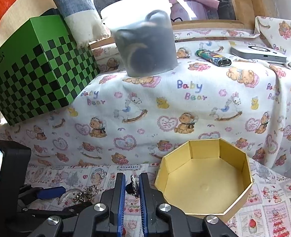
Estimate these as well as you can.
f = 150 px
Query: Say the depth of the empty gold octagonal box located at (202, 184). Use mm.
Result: approximately 194 mm
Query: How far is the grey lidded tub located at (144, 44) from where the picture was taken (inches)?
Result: approximately 6.9 in
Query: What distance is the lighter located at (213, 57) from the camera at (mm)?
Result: approximately 191 mm
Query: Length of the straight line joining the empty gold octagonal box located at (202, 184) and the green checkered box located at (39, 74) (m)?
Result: approximately 0.268 m
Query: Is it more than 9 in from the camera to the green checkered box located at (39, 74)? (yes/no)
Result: no
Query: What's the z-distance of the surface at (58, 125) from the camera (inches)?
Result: approximately 9.3 in
